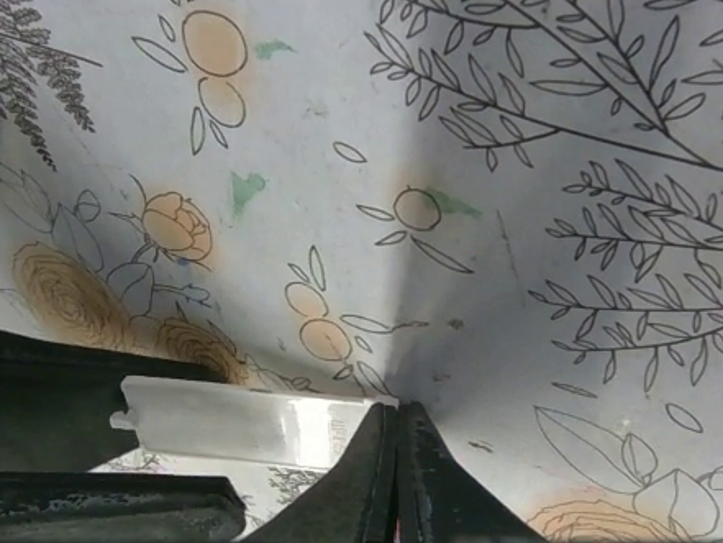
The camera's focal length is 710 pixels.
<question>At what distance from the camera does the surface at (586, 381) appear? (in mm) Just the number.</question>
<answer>122</answer>
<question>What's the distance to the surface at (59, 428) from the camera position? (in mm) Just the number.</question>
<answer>166</answer>
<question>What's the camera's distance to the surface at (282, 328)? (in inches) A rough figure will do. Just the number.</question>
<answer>6</answer>
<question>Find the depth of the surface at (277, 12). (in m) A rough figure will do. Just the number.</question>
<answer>0.11</answer>
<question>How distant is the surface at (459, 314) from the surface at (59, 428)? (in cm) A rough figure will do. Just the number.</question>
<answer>10</answer>
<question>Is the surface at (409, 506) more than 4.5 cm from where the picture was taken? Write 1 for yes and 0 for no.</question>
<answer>1</answer>
